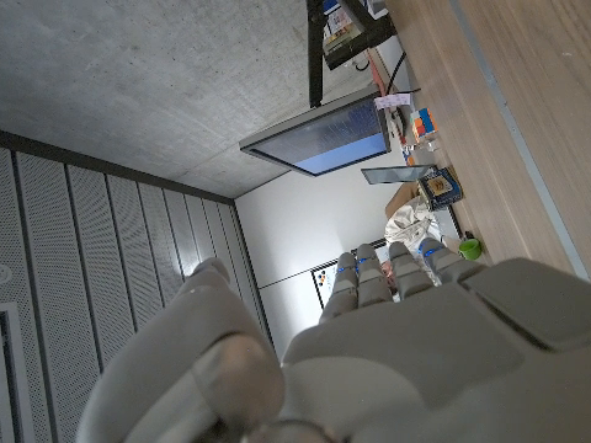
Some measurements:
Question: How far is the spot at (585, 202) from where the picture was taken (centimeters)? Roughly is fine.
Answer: About 21 cm from the camera.

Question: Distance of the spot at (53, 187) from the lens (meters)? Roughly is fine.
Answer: I'd say 1.39 m.

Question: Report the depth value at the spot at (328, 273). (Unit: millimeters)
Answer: I'd say 2301 mm.

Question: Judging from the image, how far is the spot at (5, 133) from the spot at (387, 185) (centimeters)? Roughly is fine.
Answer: Just about 227 cm.

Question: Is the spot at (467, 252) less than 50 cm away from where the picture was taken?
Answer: No

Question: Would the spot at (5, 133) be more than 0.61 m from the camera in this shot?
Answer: Yes

